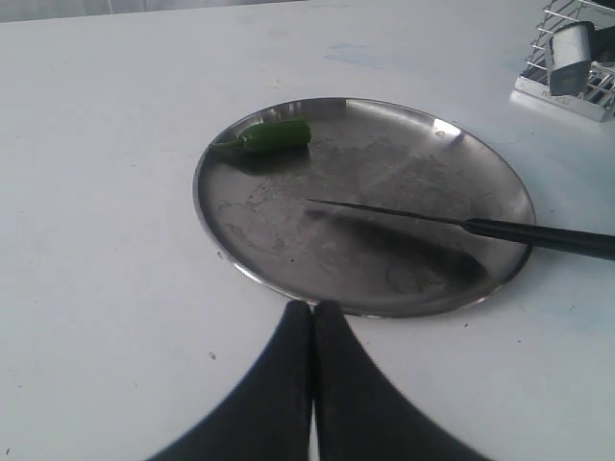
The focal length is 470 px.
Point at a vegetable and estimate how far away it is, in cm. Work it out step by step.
Position in the image: (274, 136)
Endpoints: (210, 146), (309, 130)
Size in the image = sqrt((309 - 210)**2 + (146 - 130)**2) = 100 px
Real size ~ 8.7 cm
Distance from the camera = focal length * real size / size in the image = 470 * 8.7 / 100 = 40.9 cm
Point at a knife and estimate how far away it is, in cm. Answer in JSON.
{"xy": [461, 223], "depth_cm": 33.9}
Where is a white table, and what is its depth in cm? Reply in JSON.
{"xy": [96, 192], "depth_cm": 35.5}
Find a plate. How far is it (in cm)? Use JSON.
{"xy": [384, 144], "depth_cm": 43.0}
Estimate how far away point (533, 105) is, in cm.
52.1
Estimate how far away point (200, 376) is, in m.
0.244
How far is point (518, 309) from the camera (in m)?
0.294
